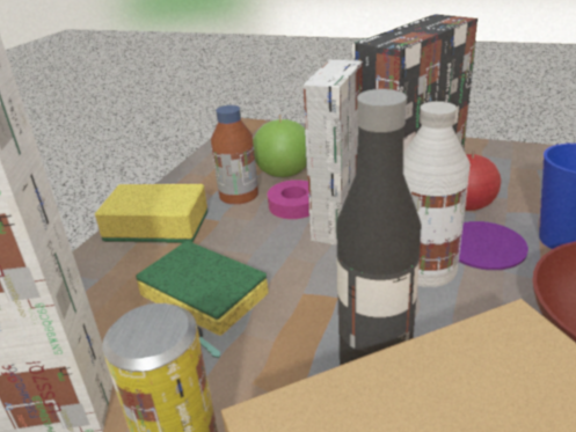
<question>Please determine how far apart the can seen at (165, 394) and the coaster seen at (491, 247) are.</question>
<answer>39.9 cm.</answer>
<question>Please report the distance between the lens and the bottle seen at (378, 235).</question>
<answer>35.1 cm.</answer>
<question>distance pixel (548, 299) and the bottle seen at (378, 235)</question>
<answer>21.5 cm.</answer>
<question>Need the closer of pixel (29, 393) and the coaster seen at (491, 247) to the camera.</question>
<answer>Pixel (29, 393).</answer>
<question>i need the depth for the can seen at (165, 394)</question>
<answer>29.9 cm.</answer>
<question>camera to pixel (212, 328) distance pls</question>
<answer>48.6 cm.</answer>
